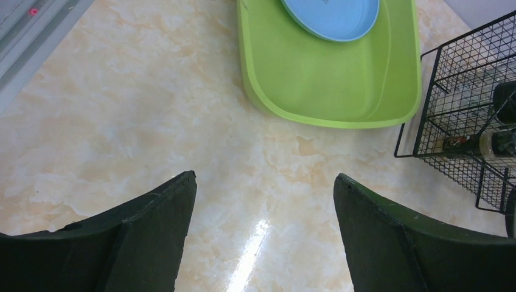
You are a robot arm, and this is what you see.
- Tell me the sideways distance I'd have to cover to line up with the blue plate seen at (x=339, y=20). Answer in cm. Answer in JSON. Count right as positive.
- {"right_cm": 12.6}
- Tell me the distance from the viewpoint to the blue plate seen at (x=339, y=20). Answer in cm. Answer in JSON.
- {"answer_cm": 42.9}
